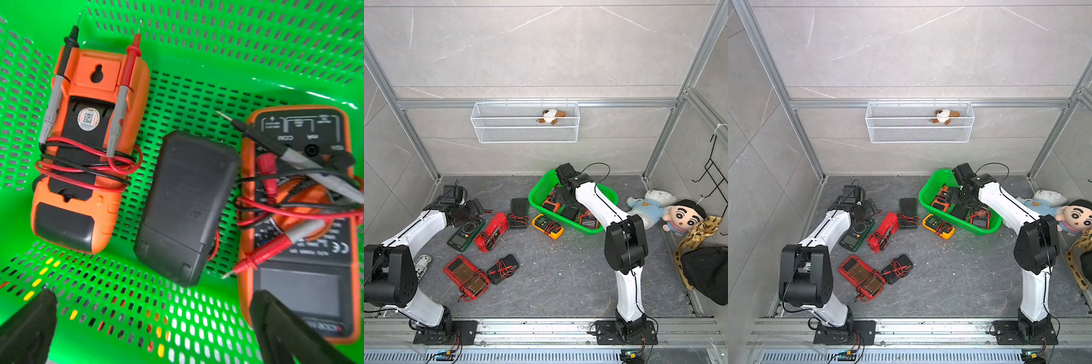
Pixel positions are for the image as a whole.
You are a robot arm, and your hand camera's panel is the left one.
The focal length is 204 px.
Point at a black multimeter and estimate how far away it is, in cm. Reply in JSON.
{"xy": [182, 204], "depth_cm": 16.8}
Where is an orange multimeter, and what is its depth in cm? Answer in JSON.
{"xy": [92, 150], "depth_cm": 16.6}
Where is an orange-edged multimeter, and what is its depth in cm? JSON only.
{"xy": [299, 221], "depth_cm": 15.2}
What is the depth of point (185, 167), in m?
0.17
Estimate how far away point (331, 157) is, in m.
0.16
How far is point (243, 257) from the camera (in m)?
0.17
